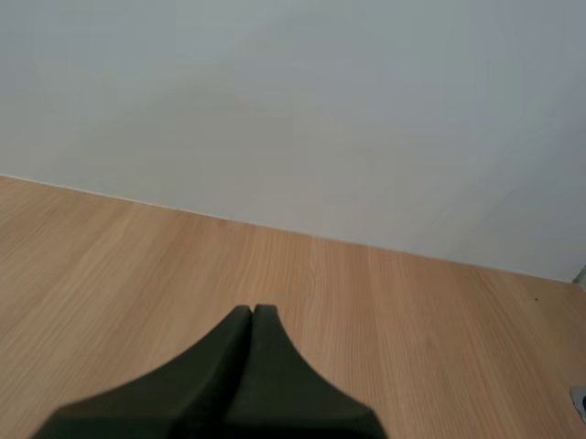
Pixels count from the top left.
depth to pixel (460,44) - 37.2 centimeters
depth to pixel (279,99) - 42.1 centimeters
pixel (319,315) depth value - 39.9 centimeters
pixel (198,268) z-depth - 43.0 centimeters
pixel (106,260) depth estimate - 41.4 centimeters
pixel (146,250) z distance from camera - 44.1 centimeters
spatial distance pixel (198,268) to pixel (154,159) - 16.8 centimeters
camera range to pixel (154,159) - 48.1 centimeters
